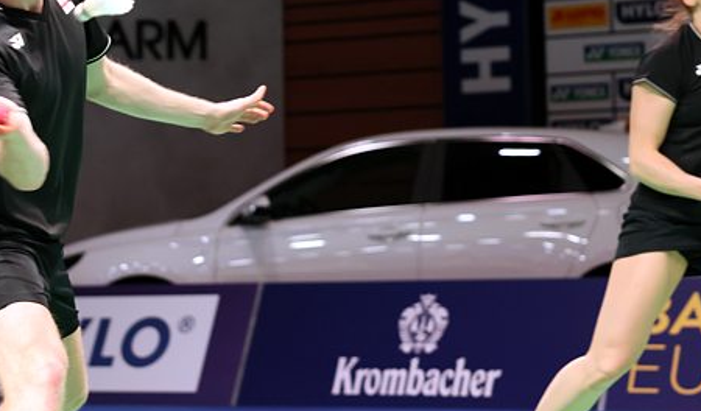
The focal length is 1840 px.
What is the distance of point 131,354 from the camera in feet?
42.2

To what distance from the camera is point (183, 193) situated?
1641 cm

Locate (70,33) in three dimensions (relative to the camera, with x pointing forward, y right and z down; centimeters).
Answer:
(500, -76, -47)

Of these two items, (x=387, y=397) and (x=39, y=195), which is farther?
(x=387, y=397)

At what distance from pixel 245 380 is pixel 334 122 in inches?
180

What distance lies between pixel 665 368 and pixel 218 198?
6024mm

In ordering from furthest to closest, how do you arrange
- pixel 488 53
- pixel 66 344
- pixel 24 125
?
pixel 488 53
pixel 66 344
pixel 24 125

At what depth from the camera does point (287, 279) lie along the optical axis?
13.2 metres

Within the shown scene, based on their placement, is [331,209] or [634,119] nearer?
[634,119]

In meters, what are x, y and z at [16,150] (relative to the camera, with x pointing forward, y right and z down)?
(4.22, -0.77, -0.13)

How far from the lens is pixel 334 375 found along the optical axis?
1226 centimetres

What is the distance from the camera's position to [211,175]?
16479 mm

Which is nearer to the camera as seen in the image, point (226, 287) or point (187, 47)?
point (226, 287)

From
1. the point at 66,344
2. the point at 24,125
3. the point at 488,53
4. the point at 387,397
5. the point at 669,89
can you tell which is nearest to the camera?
the point at 24,125

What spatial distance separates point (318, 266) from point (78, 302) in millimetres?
1719

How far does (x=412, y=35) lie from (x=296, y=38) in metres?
1.15

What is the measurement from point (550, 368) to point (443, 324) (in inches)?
31.7

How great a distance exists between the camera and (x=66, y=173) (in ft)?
16.4

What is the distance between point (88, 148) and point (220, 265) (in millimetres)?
3152

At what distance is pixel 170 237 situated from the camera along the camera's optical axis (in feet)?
44.9

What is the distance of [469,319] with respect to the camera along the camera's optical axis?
11.9 metres

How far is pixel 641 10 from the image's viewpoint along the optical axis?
587 inches

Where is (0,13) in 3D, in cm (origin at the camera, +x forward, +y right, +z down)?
(483, -92, -51)
